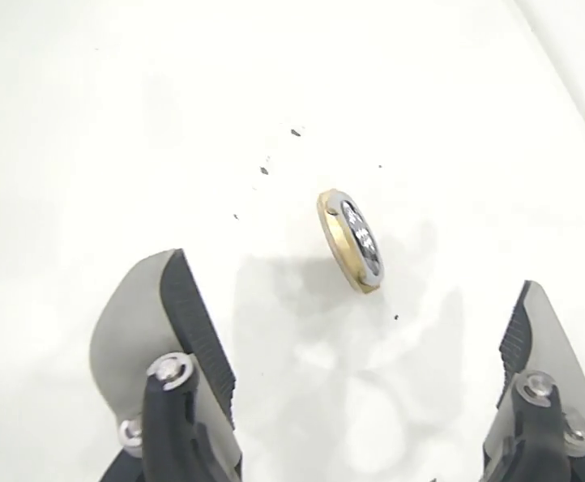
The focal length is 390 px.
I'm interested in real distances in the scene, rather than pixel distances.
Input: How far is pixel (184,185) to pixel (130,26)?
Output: roughly 7.7 centimeters
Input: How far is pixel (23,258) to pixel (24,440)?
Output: roughly 8.6 centimeters
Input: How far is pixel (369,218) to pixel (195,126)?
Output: roughly 9.2 centimeters
